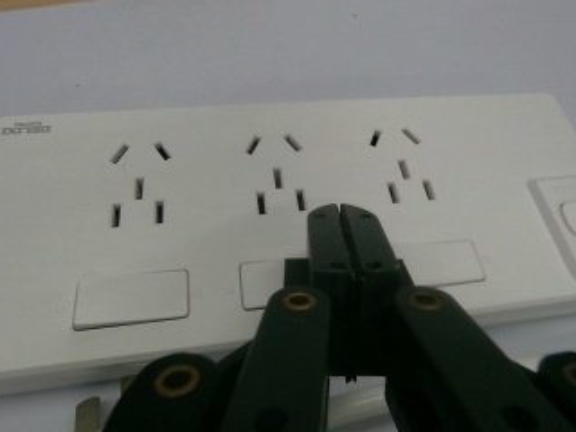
Would the switch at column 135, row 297 have to shift to the right or to the left to be centred horizontally in the shot? -> right
Is the switch narrow enough relative to a 0.03 m gripper opening? Reply YES or NO. -> YES
